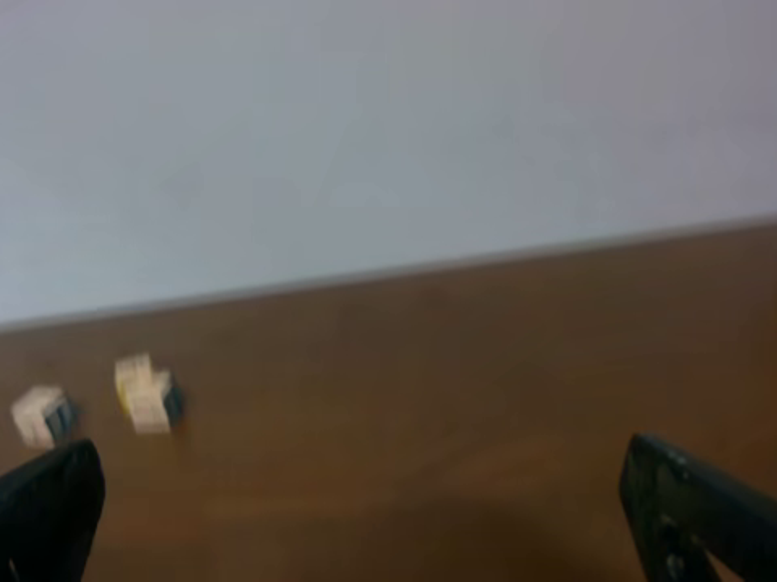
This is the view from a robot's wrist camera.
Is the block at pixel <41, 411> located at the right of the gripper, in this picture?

no

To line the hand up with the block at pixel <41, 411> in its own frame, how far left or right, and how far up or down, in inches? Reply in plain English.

The alignment correction needed for the block at pixel <41, 411> in the end effector's frame is 9.9 in to the left and 7.5 in down.

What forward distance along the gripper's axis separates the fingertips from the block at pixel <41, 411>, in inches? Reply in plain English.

Counting only the direction the gripper points, the block at pixel <41, 411> is ahead of the jaw tips by 10.5 in.

